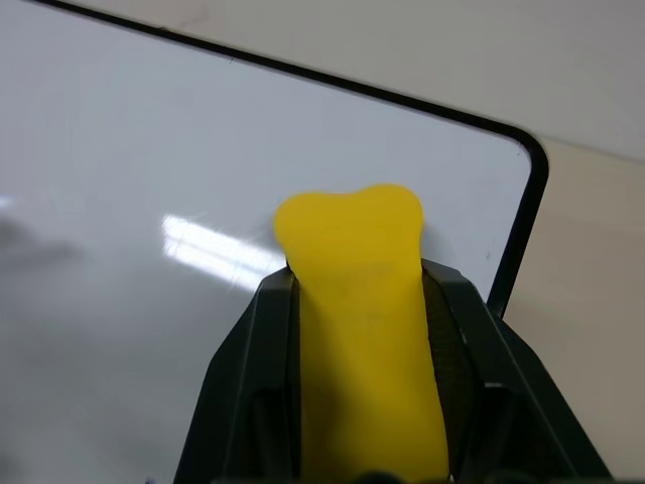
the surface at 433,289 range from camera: 0.085 m
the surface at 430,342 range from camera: 0.085 m
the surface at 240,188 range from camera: 0.119 m
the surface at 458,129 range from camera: 0.117 m
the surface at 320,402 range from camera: 0.082 m
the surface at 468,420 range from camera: 0.066 m
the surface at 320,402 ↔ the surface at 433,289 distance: 0.033 m
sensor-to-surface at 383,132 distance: 0.119 m
